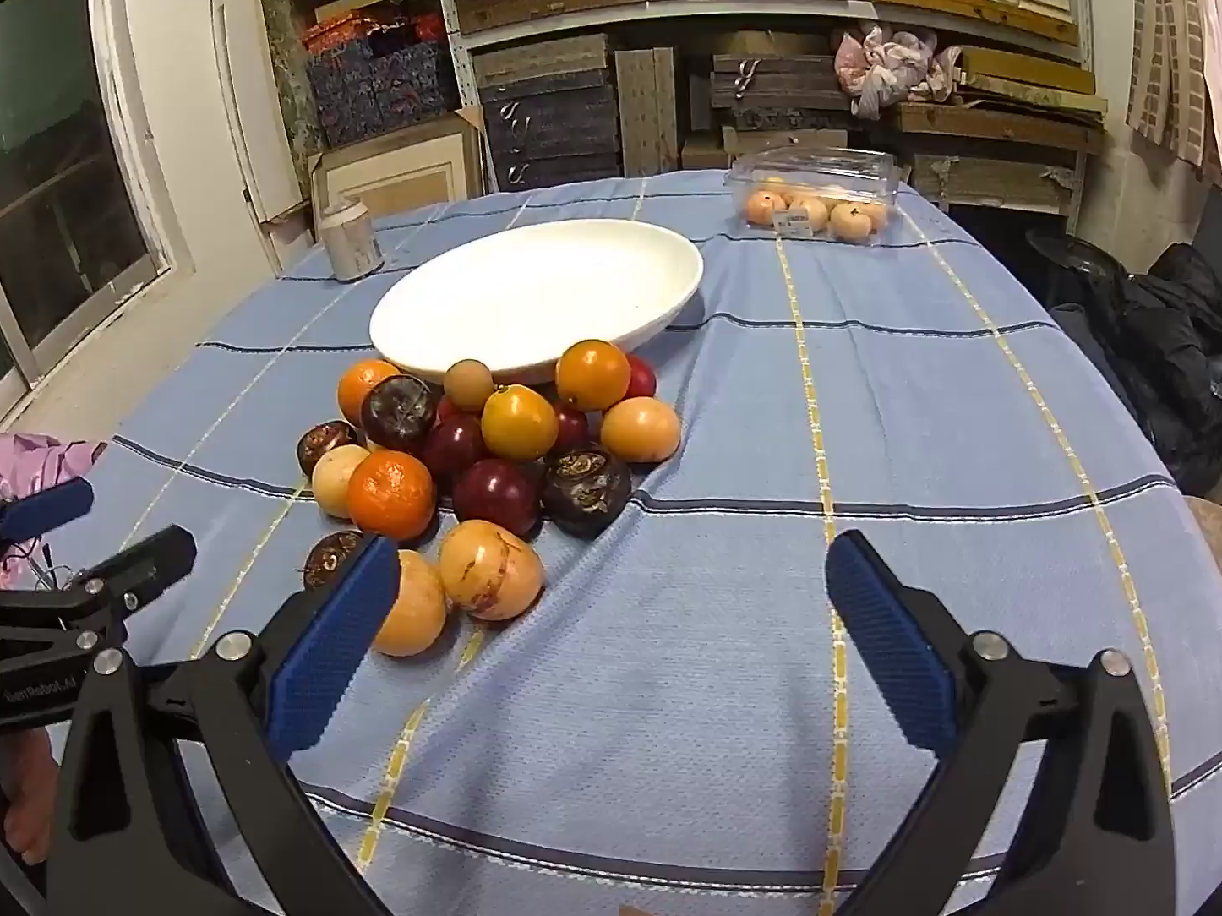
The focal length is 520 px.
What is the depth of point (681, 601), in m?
0.20
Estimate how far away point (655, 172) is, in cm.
141.1
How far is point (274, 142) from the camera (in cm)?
129.6
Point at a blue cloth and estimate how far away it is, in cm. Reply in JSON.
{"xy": [630, 744], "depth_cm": 15.4}
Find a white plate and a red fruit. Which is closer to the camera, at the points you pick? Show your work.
White plate: at (514, 298), depth ≈ 42.8 cm
Red fruit: at (494, 489), depth ≈ 22.6 cm
Compare the depths: 22.6 < 42.8
Answer: red fruit
